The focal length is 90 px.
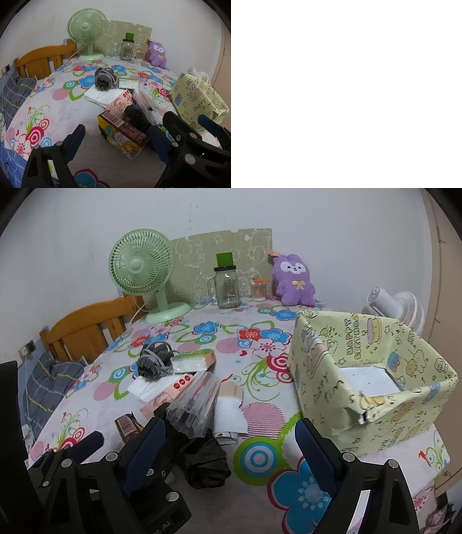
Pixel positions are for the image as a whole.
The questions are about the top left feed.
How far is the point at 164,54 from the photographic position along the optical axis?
1.672 feet

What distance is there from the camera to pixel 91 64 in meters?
0.421

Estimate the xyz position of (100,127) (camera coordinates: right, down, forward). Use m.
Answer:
(-0.025, 0.040, 0.134)

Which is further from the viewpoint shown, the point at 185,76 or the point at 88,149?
the point at 185,76

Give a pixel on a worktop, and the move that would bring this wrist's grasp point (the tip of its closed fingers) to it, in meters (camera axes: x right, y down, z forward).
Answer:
(60, 101), offset (-0.145, -0.035, 0.069)

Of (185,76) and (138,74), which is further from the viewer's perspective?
(138,74)

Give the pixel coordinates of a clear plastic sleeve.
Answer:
(145, 104)

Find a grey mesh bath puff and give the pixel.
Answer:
(104,78)

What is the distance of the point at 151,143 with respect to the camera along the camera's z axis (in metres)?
0.116

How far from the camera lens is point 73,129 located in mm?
148

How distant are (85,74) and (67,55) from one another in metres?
0.463

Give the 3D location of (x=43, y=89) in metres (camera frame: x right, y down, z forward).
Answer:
(-0.254, -0.041, 0.229)

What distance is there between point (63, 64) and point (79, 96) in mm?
626

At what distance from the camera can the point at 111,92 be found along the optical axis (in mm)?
214

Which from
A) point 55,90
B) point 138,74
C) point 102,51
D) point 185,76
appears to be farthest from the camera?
point 102,51

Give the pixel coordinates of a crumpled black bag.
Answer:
[135, 118]

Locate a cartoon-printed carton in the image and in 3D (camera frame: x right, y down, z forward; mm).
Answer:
(122, 137), at (8, 44, 102)

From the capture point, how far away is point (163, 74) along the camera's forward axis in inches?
16.47

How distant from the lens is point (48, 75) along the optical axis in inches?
25.46

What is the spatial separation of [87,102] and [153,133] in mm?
167

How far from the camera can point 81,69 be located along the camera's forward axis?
0.357 metres

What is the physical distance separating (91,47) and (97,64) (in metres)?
0.167

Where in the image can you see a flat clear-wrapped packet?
[128,83]
